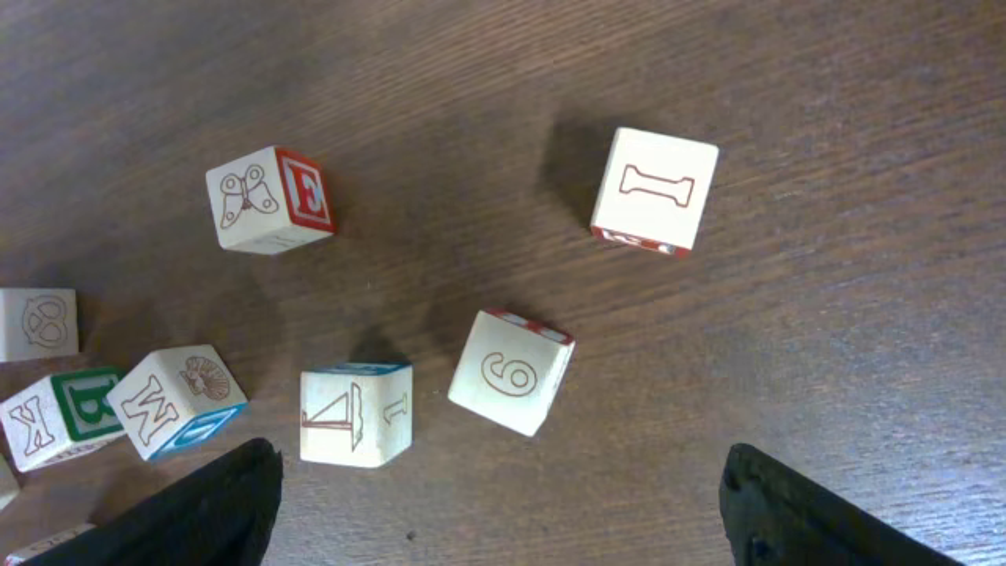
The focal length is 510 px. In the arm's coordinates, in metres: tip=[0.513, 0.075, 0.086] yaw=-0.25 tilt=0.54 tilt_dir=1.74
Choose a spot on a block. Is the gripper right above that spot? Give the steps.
Block: pixel (519, 352)
Going straight down, the gripper lands at: (547, 407)
Offset right in the picture ≈ -0.009 m
Offset up in the picture ≈ 0.017 m
Picture right, in the arm's axes = (cos(yaw), sin(yaw)) = (cos(-0.25), sin(-0.25)) = (0.969, -0.247)
Picture up, in the arm's axes = (-sin(yaw), cos(yaw)) = (0.247, 0.969)
Move = offset right * picture right + offset up * picture up = -0.009 * (0.969, -0.247) + 0.017 * (0.247, 0.969) = (-0.005, 0.019) m
New position = tip + move = (0.513, 0.075) + (-0.005, 0.019) = (0.508, 0.094) m
Distance to move = sqrt((-0.005)^2 + 0.019^2) = 0.01965 m
Lined up (within 0.02 m)? 0.01965 < 0.02, so yes
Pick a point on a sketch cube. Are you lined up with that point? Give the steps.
Sketch cube: pixel (176, 400)
Going straight down, the gripper lands at: (547, 407)
Offset right in the picture ≈ -0.137 m
Offset up in the picture ≈ -0.004 m
Picture right, in the arm's axes = (cos(yaw), sin(yaw)) = (cos(-0.25), sin(-0.25)) = (0.969, -0.247)
Picture up, in the arm's axes = (-sin(yaw), cos(yaw)) = (0.247, 0.969)
Move = offset right * picture right + offset up * picture up = -0.137 * (0.969, -0.247) + (-0.004) * (0.247, 0.969) = (-0.134, 0.030) m
New position = tip + move = (0.513, 0.075) + (-0.134, 0.030) = (0.379, 0.105) m
Distance to move = sqrt((-0.134)^2 + 0.030^2) = 0.137 m
Lined up (within 0.02 m)? 0.137 >= 0.02, so no
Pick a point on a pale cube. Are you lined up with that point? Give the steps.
Pale cube: pixel (271, 205)
Going straight down, the gripper lands at: (547, 407)
Offset right in the picture ≈ -0.097 m
Offset up in the picture ≈ 0.066 m
Picture right, in the arm's axes = (cos(yaw), sin(yaw)) = (cos(-0.25), sin(-0.25)) = (0.969, -0.247)
Picture up, in the arm's axes = (-sin(yaw), cos(yaw)) = (0.247, 0.969)
Move = offset right * picture right + offset up * picture up = -0.097 * (0.969, -0.247) + 0.066 * (0.247, 0.969) = (-0.078, 0.088) m
New position = tip + move = (0.513, 0.075) + (-0.078, 0.088) = (0.435, 0.163) m
Distance to move = sqrt((-0.078)^2 + 0.088^2) = 0.118 m
Lined up (within 0.02 m)? 0.118 >= 0.02, so no
